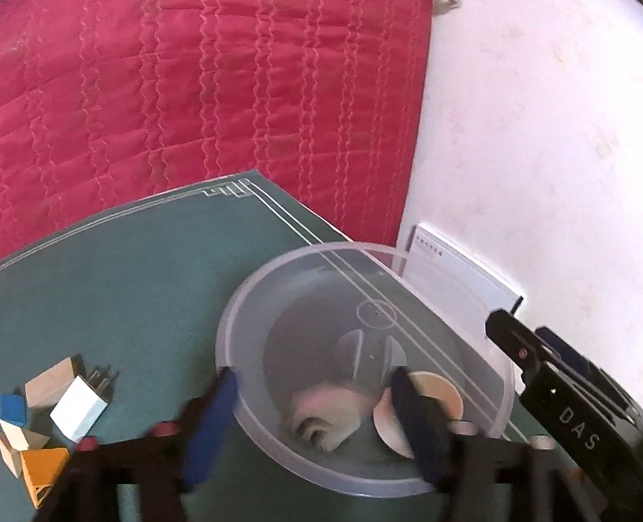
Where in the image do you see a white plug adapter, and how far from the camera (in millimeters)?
(81, 406), 129 millimeters

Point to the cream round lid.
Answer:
(437, 392)

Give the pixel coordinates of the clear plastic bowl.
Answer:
[239,322]

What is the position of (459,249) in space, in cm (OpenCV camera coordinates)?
(40.9, -4.2, 79.5)

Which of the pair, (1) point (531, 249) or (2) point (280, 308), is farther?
(1) point (531, 249)

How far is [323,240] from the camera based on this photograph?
1.166ft

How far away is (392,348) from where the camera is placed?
0.749 feet

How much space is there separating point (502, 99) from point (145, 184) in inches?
31.73

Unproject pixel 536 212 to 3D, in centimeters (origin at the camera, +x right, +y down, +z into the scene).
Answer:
(52.8, -13.7, 56.4)

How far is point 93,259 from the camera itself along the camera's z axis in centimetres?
28.7

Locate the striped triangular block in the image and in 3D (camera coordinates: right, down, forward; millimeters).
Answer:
(324, 421), at (2, 99, 161)

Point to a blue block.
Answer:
(13, 409)

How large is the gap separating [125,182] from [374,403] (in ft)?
1.612

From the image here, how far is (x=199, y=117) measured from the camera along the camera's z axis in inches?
16.97

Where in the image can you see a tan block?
(51, 381)

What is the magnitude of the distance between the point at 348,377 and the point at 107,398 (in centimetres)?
19.1

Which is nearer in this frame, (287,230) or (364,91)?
(287,230)

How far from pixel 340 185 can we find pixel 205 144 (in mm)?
338

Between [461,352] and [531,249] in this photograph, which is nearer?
[461,352]

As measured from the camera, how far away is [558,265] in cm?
54.0

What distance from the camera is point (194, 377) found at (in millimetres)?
190

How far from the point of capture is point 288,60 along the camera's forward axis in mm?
456

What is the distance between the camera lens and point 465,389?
0.199m
